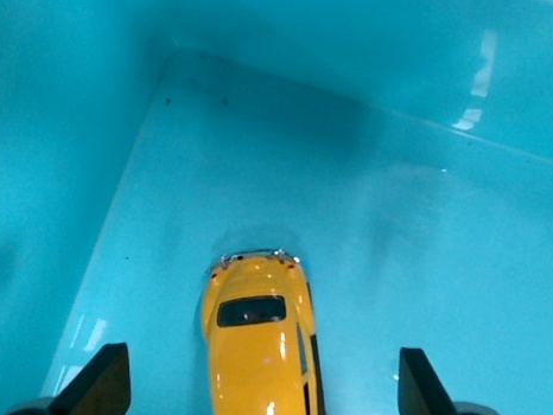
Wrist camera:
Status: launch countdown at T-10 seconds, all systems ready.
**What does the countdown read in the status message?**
T-10 seconds.

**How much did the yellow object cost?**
The photo can't show that.

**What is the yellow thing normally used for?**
It is normally used for play or as a display model.

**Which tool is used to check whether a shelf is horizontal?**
A spirit level.

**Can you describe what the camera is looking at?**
The camera looks down into a shiny blue container with a yellow toy car on its floor, partly cut off by the bottom edge of the photo. Two dark gripper fingers show at the bottom, one on each side of the car. A few tiny dark specks are scattered on the container floor.

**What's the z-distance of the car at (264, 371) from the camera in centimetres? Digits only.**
16.9

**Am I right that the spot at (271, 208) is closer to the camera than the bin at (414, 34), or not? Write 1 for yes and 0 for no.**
0

